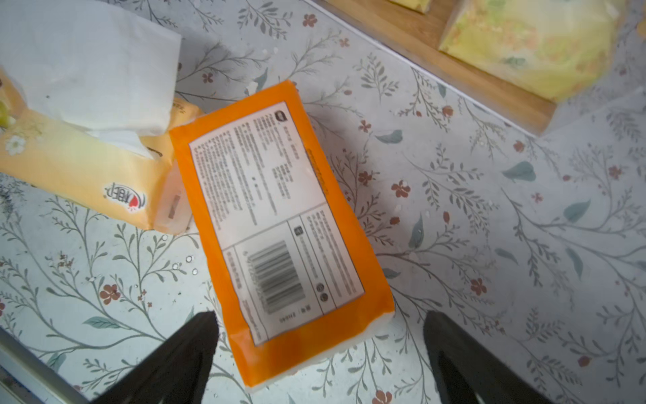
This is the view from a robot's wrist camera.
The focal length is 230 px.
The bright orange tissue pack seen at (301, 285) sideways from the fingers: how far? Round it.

Estimate: 1 centimeter left.

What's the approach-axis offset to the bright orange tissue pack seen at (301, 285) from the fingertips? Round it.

3 centimeters in the pointing direction.

